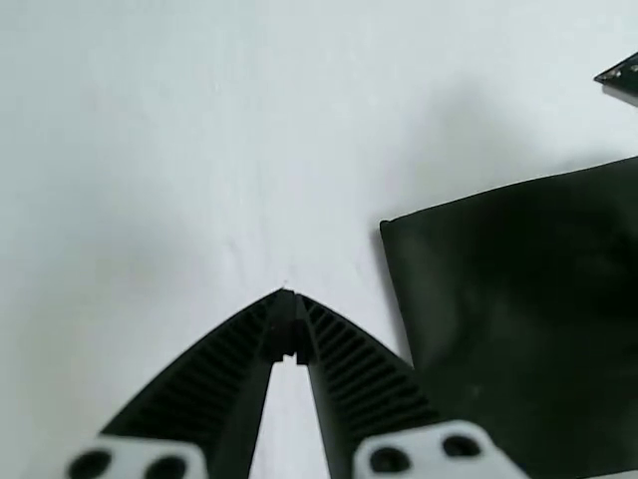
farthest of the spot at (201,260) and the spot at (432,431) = The spot at (201,260).
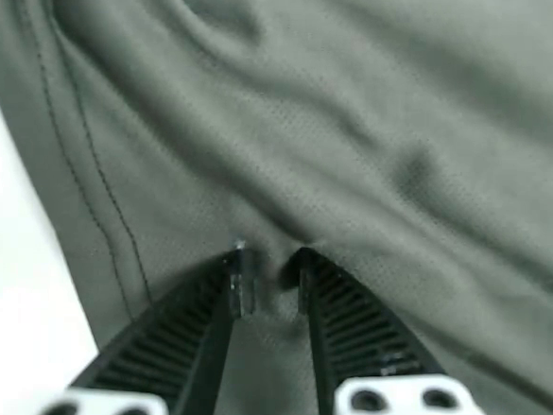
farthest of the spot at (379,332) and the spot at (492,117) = The spot at (492,117).
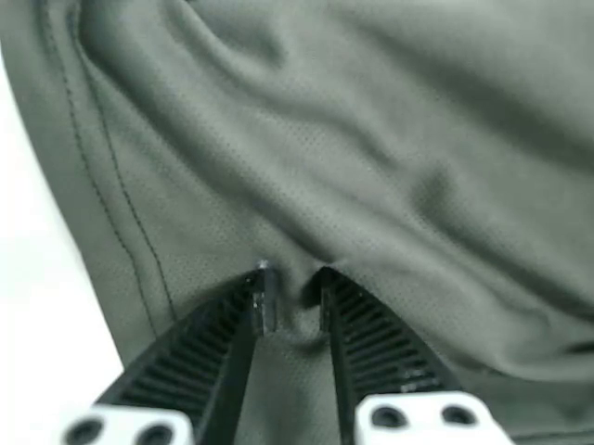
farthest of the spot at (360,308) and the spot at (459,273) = The spot at (459,273).
